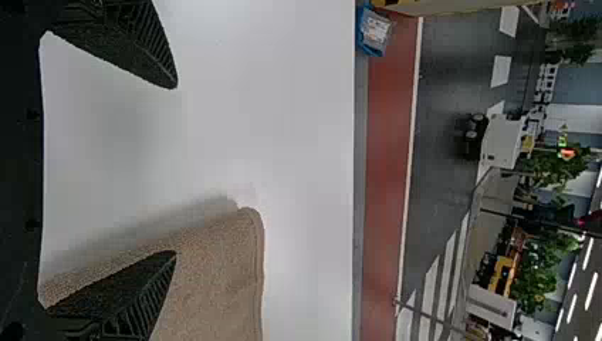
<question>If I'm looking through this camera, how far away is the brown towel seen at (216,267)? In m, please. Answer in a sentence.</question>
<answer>The scene depth at the brown towel seen at (216,267) is 0.29 m.</answer>
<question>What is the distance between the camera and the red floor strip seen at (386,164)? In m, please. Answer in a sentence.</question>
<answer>The red floor strip seen at (386,164) sits 2.55 m from the camera.</answer>
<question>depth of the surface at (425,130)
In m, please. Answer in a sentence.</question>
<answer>The surface at (425,130) lies at roughly 3.09 m from the camera.</answer>
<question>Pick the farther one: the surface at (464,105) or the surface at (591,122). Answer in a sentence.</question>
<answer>Depth comparison of the surface at (464,105) and the surface at (591,122): the farther is the surface at (591,122).</answer>
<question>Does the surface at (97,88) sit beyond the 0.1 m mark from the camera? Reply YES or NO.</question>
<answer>YES.</answer>
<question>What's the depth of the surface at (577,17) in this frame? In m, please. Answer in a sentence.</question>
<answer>The distance from the camera to the surface at (577,17) is 10.10 m.</answer>
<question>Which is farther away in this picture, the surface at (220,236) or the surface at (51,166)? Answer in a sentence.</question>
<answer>Between the surface at (220,236) and the surface at (51,166), the one lying at greater depth is the surface at (220,236).</answer>
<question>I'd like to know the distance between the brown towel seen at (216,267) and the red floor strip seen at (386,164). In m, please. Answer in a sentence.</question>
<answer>The direct distance between the brown towel seen at (216,267) and the red floor strip seen at (386,164) works out to 2.39 m.</answer>
